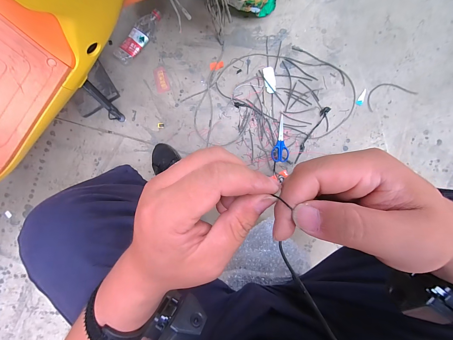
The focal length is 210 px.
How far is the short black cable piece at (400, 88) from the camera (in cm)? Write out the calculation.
Edges: (369, 110), (416, 92)
True span across the view ≈ 17.6 cm
Apparent span = sqrt((416 - 369)^2 + (110 - 92)^2) = 50 px
Depth = focal length * true span / apparent span = 210 * 17.6 / 50 = 73.9 cm
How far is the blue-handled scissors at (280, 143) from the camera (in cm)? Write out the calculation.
Edges: (281, 114), (281, 162)
True span across the view ≈ 16.9 cm
Apparent span = 162 - 114 = 48 px
Depth = focal length * true span / apparent span = 210 * 16.9 / 48 = 73.9 cm
